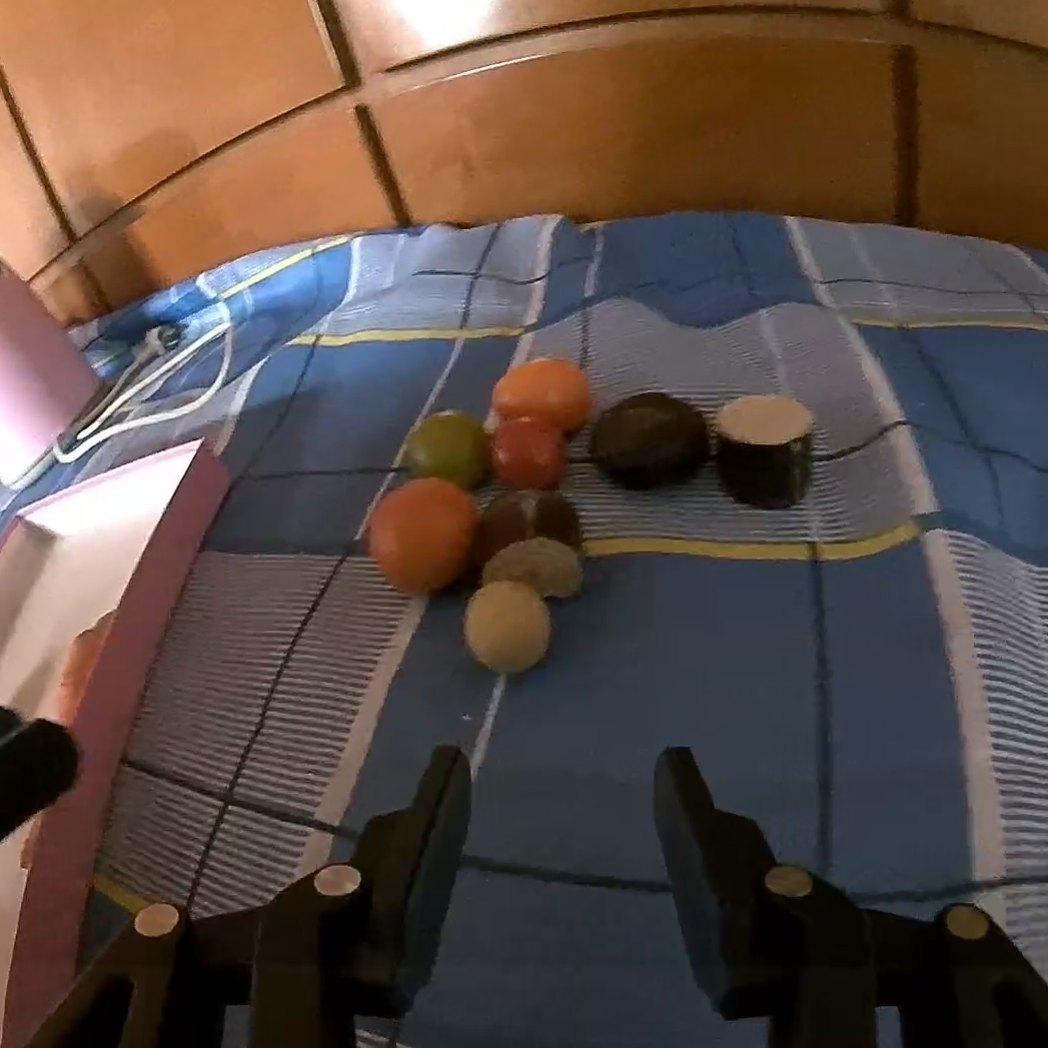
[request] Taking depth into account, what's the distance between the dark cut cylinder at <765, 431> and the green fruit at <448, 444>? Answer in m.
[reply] My estimate is 0.114 m.
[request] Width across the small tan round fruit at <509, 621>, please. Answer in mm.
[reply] 24 mm
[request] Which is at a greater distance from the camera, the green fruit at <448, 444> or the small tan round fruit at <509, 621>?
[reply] The more distant is the green fruit.
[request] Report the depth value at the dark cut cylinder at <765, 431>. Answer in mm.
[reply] 188 mm or so.
